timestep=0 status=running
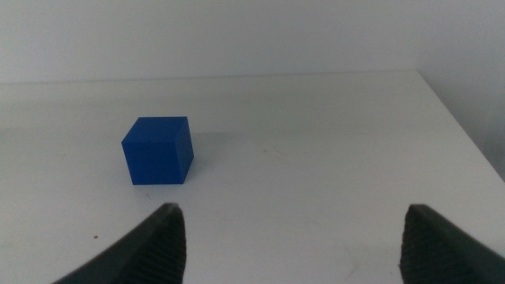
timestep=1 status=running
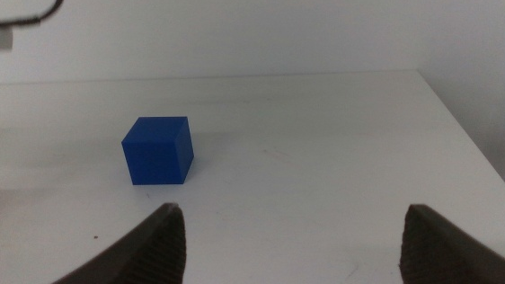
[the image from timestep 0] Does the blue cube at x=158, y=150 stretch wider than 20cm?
no
